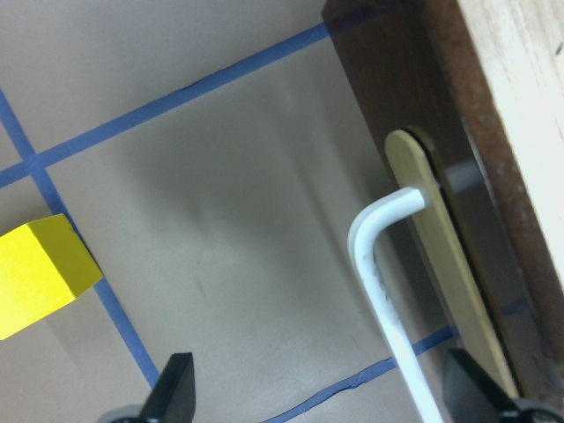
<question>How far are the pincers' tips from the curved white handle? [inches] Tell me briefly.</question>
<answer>2.8in from the fingertips.</answer>
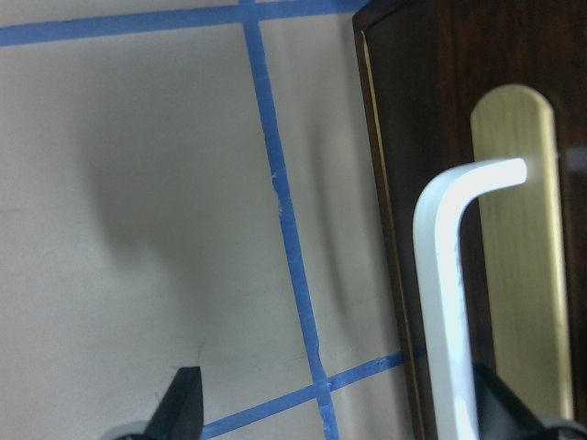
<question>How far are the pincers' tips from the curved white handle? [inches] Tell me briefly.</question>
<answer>3.1in from the fingertips.</answer>
